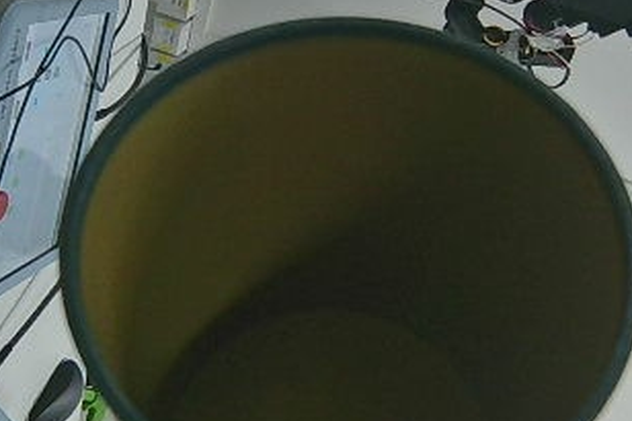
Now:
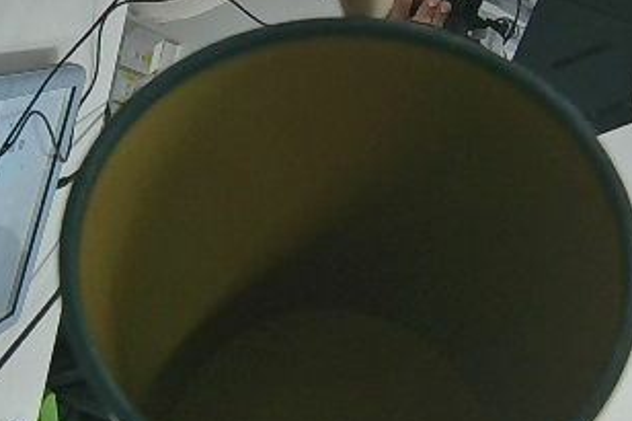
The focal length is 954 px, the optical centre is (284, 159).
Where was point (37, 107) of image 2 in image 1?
[71, 33]
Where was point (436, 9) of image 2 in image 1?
out of view
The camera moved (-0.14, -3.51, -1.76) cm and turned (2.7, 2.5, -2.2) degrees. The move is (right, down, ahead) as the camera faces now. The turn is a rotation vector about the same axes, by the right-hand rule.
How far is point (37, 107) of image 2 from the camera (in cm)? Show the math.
Match in image 1: (71, 33)
Lens distortion: small
Without the rotation = (71, 33) rotated by (-2.7, -2.5, 2.2) degrees = (32, 68)
Parallax in y = 68 - 107 = -39 px
Pixels from centre = 68 - 159 = -91 px
Depth = (focal length × move down - pixels from centre × move ahead) / parallax = (954 × (-3.51) - (-91) × (-1.76)) / (-39) = (-3348.54 - 160.16) / (-39) = -3508.7 / (-39) = 90.0 cm
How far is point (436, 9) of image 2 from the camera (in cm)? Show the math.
Match in image 1: out of view, so can't triangulate
Depth ≈ 108.9 cm
